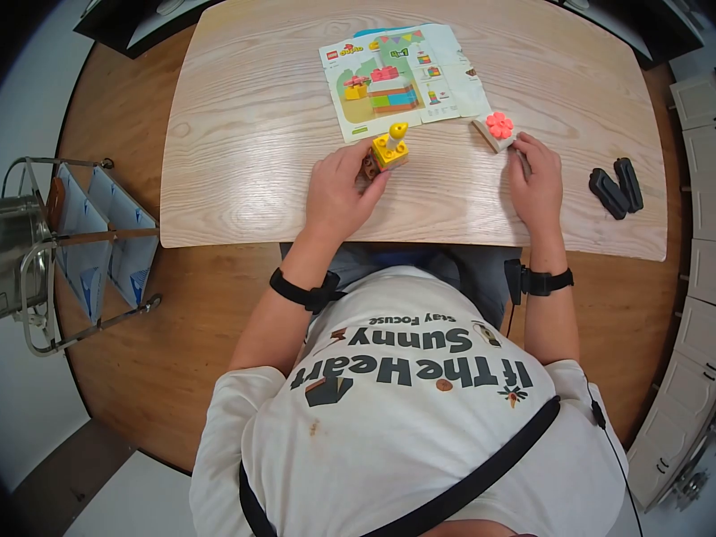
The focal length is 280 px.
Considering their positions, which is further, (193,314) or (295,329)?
(193,314)

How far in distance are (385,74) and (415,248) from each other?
0.39 metres

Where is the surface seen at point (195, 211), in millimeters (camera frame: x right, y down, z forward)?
(-286, -102, 418)

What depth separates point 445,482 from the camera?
139 mm

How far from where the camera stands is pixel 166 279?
122.0cm

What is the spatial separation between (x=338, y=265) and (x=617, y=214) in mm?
570

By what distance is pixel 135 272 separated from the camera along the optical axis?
1.07 metres

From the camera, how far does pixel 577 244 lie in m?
0.36

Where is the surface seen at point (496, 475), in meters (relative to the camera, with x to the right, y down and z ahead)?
(0.098, 0.148, 0.138)

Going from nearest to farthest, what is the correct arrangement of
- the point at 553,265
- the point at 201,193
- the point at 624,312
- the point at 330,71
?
the point at 553,265
the point at 330,71
the point at 201,193
the point at 624,312

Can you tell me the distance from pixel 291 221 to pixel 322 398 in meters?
0.28

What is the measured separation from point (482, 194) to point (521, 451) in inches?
13.46

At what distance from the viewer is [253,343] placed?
34.5 centimetres

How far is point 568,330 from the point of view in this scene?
0.31 metres

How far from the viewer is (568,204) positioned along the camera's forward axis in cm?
35.4

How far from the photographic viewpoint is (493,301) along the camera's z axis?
519mm

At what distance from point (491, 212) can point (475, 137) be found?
0.12 meters

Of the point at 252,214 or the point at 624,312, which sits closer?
the point at 252,214

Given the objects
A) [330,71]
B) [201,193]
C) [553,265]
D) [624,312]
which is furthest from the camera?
[624,312]

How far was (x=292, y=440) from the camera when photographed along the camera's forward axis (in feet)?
0.58

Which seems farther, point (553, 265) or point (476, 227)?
point (476, 227)

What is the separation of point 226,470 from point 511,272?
443mm

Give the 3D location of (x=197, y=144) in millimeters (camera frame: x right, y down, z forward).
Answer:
(-290, -224, 399)
